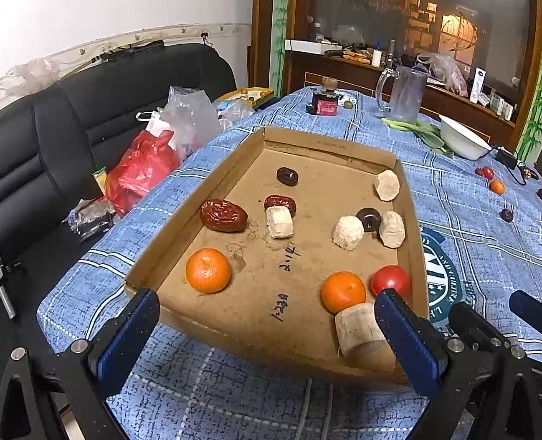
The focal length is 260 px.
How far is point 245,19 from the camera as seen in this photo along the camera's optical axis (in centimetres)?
134.0

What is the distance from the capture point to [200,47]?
1061 mm

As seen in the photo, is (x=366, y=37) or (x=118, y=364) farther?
(x=366, y=37)

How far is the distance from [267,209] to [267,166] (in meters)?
0.103

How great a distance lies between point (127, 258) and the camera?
19.3cm

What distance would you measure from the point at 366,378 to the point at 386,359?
0.171 feet

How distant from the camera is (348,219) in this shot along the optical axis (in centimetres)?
22.8

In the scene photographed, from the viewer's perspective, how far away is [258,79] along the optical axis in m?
1.425

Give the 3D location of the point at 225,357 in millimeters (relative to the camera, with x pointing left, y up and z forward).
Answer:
(29, -89, 148)

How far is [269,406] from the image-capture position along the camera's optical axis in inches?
4.88

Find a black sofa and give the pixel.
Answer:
(18, 159)

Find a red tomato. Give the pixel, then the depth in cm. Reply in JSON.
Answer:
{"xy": [391, 280], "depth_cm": 17.8}

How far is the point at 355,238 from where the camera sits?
0.717ft

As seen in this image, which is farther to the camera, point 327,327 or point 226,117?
point 226,117

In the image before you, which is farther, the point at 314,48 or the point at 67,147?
the point at 314,48

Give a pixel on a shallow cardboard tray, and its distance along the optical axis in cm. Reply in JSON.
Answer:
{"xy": [323, 142], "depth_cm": 34.6}

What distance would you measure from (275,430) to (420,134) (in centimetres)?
59.9

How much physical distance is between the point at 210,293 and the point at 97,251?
123mm

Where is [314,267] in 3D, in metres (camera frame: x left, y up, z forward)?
(-0.037, -0.040, 0.212)

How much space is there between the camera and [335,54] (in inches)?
39.75
